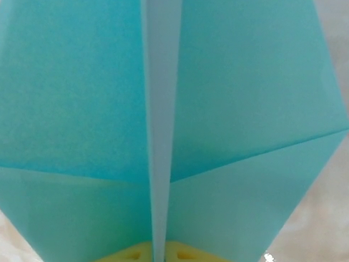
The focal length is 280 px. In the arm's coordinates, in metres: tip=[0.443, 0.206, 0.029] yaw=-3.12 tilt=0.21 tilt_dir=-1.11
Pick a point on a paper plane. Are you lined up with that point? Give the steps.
Paper plane: pixel (73, 110)
Spot straight below the gripper: (163, 228)
Offset right in the picture: about -0.031 m
Offset up in the picture: about 0.046 m
Picture right, in the arm's axes = (cos(yaw), sin(yaw)) = (cos(-3.12), sin(-3.12)) = (-1.000, -0.022)
Picture up, in the arm's axes = (-sin(yaw), cos(yaw)) = (0.022, -1.000)
Move = offset right * picture right + offset up * picture up = -0.031 * (-1.000, -0.022) + 0.046 * (0.022, -1.000) = (0.032, -0.045) m
Goal = tip + move = (0.443, 0.206) + (0.032, -0.045) = (0.475, 0.161) m
Length of the move = sqrt(0.032^2 + (-0.045)^2) = 0.055 m
Lined up (within 0.02 m)? 0.055 >= 0.02, so no
